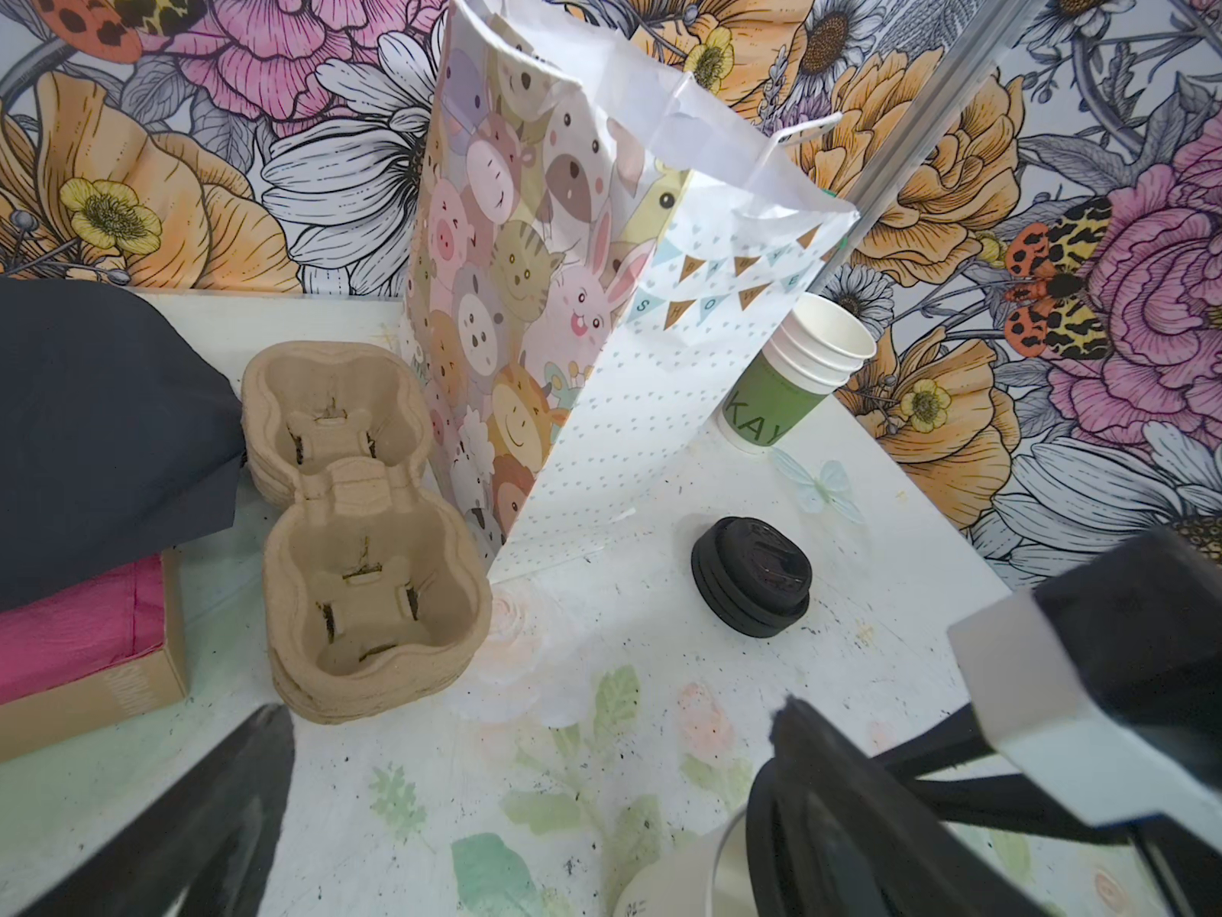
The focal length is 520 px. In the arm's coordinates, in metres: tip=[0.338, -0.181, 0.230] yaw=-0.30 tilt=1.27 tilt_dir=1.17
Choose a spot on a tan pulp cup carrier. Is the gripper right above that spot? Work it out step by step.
Tan pulp cup carrier: pixel (379, 600)
Where the gripper would land: (386, 899)
Offset right in the image ≈ -0.033 m
Offset up in the image ≈ 0.119 m
Image right, in the arm's axes = (cos(yaw), sin(yaw)) = (cos(-0.30), sin(-0.30)) = (0.955, -0.296)
Image up, in the arm's axes = (-sin(yaw), cos(yaw)) = (0.296, 0.955)
Move = offset right * image right + offset up * image up = -0.033 * (0.955, -0.296) + 0.119 * (0.296, 0.955) = (0.004, 0.123) m
New position = tip + move = (0.338, -0.181) + (0.004, 0.123) = (0.342, -0.058) m
Length of the move = sqrt(0.004^2 + 0.123^2) = 0.123 m
Lined up (within 0.02 m)? 0.123 >= 0.02, so no
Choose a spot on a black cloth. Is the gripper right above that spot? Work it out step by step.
Black cloth: pixel (32, 437)
Where the gripper would land: (386, 899)
Offset right in the image ≈ -0.221 m
Offset up in the image ≈ 0.162 m
Image right, in the arm's axes = (cos(yaw), sin(yaw)) = (cos(-0.30), sin(-0.30)) = (0.955, -0.296)
Image up, in the arm's axes = (-sin(yaw), cos(yaw)) = (0.296, 0.955)
Move = offset right * image right + offset up * image up = -0.221 * (0.955, -0.296) + 0.162 * (0.296, 0.955) = (-0.163, 0.220) m
New position = tip + move = (0.338, -0.181) + (-0.163, 0.220) = (0.175, 0.039) m
Length of the move = sqrt((-0.163)^2 + 0.220^2) = 0.274 m
Lined up (within 0.02 m)? 0.274 >= 0.02, so no
